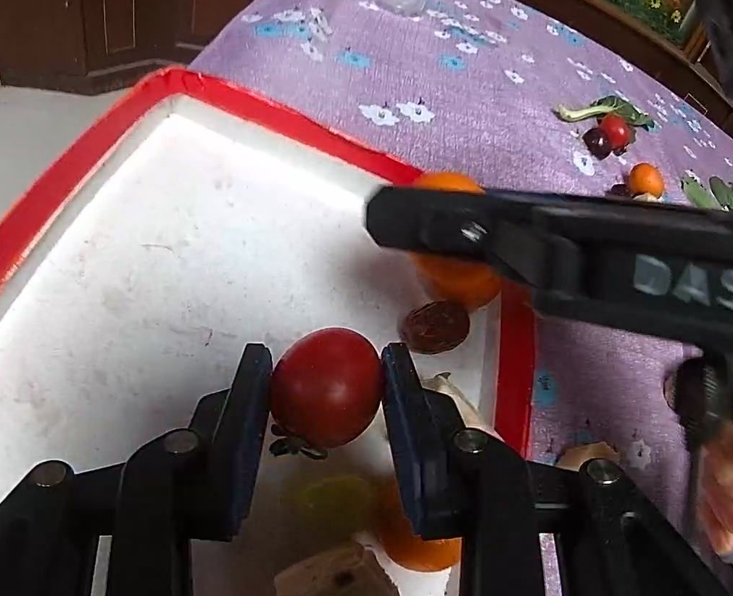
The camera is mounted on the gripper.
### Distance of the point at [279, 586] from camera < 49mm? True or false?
false

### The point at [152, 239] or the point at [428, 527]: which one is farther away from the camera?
the point at [152, 239]

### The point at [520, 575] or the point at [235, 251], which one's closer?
the point at [520, 575]

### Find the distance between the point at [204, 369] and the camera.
~152mm

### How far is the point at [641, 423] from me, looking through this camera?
~217mm

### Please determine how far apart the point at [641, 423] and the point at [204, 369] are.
~232mm

